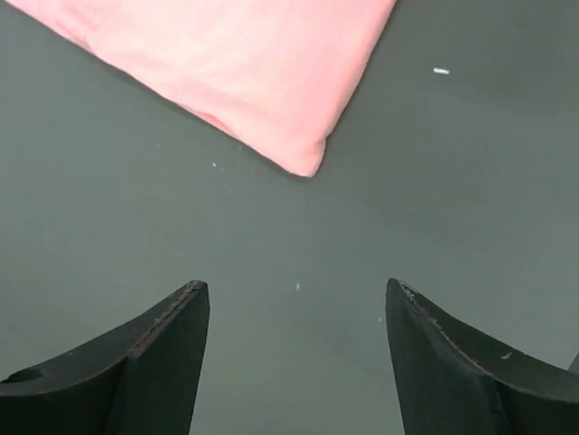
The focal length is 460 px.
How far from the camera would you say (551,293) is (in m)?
0.219

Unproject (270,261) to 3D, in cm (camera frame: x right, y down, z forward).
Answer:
(-1.1, 2.7, 27.5)

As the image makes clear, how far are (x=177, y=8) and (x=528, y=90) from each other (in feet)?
0.679

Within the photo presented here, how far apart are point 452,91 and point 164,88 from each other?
0.172 metres

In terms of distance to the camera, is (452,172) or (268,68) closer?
(452,172)

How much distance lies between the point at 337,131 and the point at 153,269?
15.4 centimetres

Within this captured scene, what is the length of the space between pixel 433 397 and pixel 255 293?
191 mm

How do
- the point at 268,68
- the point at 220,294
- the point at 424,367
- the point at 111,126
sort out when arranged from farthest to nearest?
the point at 111,126 → the point at 220,294 → the point at 268,68 → the point at 424,367

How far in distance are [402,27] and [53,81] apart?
0.832ft

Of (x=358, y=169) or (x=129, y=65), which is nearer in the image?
(x=358, y=169)

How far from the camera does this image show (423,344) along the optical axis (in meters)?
0.105

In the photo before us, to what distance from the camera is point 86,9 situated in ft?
1.027

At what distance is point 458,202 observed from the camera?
0.235 m

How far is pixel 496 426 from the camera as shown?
0.065m

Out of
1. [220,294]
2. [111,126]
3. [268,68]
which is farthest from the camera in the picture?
[111,126]

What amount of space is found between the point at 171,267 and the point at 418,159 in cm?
17.1

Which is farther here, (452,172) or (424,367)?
(452,172)

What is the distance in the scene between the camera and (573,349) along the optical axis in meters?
0.216

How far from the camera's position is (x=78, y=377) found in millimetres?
73

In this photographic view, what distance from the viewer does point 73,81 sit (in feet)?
1.087

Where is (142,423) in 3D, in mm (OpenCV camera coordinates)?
(-29, 41, 88)

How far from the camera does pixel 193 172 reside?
0.295 m

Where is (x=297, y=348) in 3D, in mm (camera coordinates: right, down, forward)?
(5, 78, 270)
